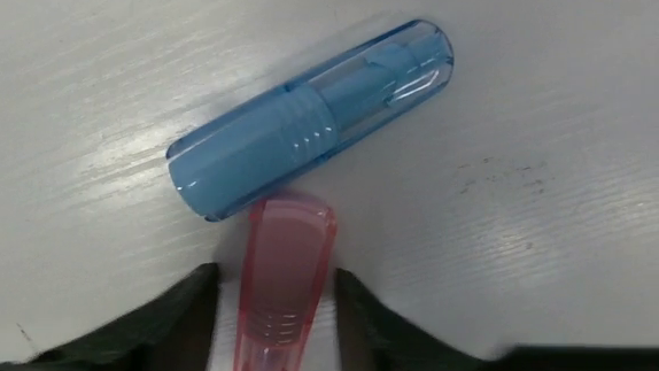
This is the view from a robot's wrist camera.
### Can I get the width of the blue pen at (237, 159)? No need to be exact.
approximately 0.02 meters

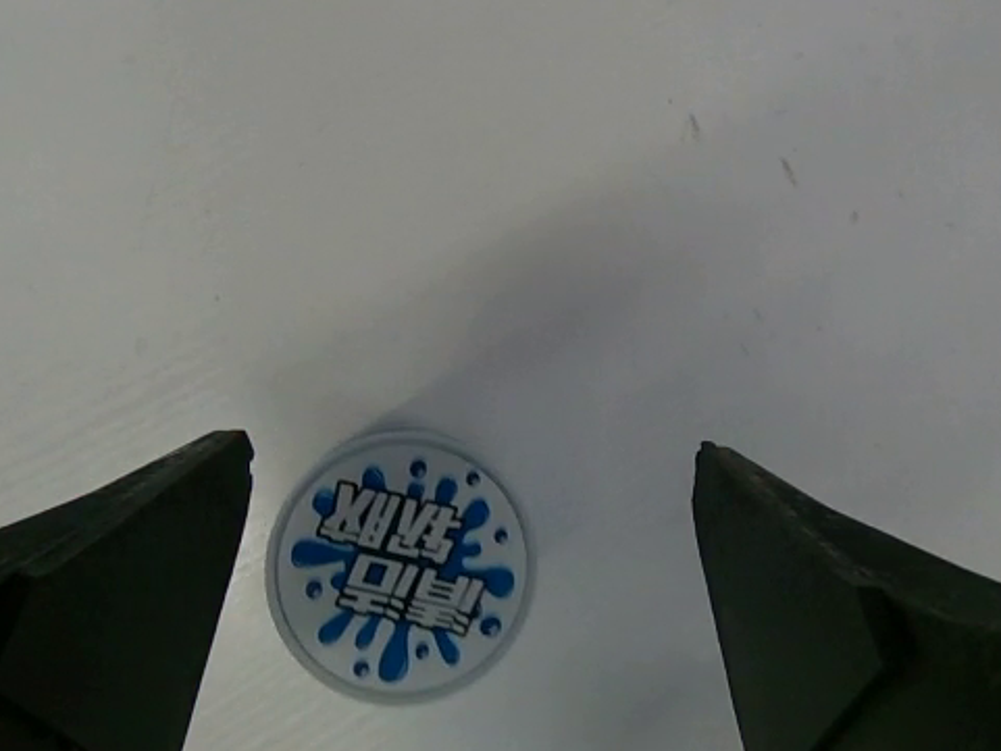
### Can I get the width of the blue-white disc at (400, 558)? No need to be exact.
approximately 0.06 meters

